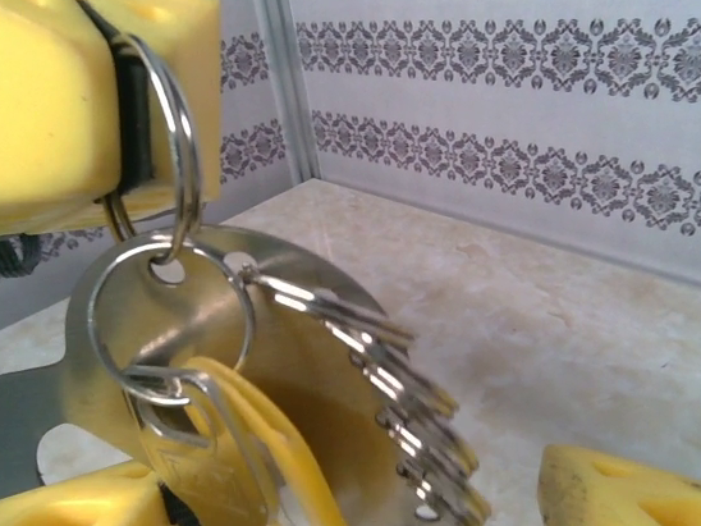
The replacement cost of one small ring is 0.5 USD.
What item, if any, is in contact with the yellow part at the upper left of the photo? A metal split ring
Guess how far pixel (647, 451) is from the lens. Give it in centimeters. about 34.5 centimetres
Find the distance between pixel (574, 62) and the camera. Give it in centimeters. about 51.5 centimetres
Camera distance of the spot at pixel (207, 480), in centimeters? about 7.1 centimetres
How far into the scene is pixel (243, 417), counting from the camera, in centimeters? about 6.7 centimetres
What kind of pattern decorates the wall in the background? Rows of dark ornamental floral motifs
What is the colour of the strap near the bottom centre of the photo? Yellow
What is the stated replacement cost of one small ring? 0.5 USD
